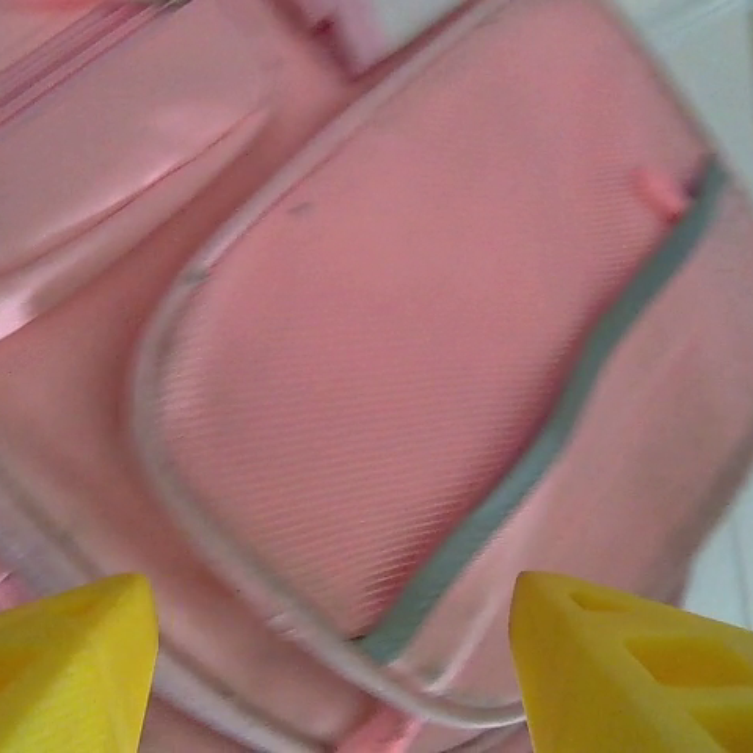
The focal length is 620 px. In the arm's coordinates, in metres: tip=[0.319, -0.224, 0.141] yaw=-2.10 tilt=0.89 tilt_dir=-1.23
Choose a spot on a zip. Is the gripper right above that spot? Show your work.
Zip: pixel (93, 32)
Going straight down, the gripper lands at: (190, 566)
Gap right in the picture ~ -0.028 m
Gap up in the picture ~ 0.112 m
Picture right, in the arm's axes = (cos(yaw), sin(yaw)) = (cos(-2.10), sin(-2.10)) = (-0.505, -0.863)
Picture up, in the arm's axes = (-sin(yaw), cos(yaw)) = (0.863, -0.505)
Move = gap right * picture right + gap up * picture up = -0.028 * (-0.505, -0.863) + 0.112 * (0.863, -0.505) = (0.111, -0.032) m
New position = tip + move = (0.319, -0.224) + (0.111, -0.032) = (0.430, -0.256) m
Length of the move = sqrt(0.111**2 + (-0.032)**2) = 0.116 m
Lined up (within 0.02 m)? 0.116 >= 0.02, so no
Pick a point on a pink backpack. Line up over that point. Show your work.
Pink backpack: pixel (298, 341)
Going straight down, the gripper lands at: (190, 566)
Gap right in the picture ~ 0.023 m
Gap up in the picture ~ 0.050 m
Picture right, in the arm's axes = (cos(yaw), sin(yaw)) = (cos(-2.10), sin(-2.10)) = (-0.505, -0.863)
Picture up, in the arm's axes = (-sin(yaw), cos(yaw)) = (0.863, -0.505)
Move = gap right * picture right + gap up * picture up = 0.023 * (-0.505, -0.863) + 0.050 * (0.863, -0.505) = (0.032, -0.045) m
New position = tip + move = (0.319, -0.224) + (0.032, -0.045) = (0.351, -0.269) m
Length of the move = sqrt(0.032**2 + (-0.045)**2) = 0.055 m
Lined up already (within 0.02 m)? 0.055 >= 0.02, so no
